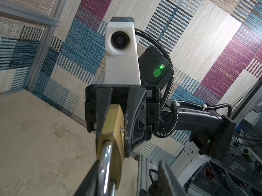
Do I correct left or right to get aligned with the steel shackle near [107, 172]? left
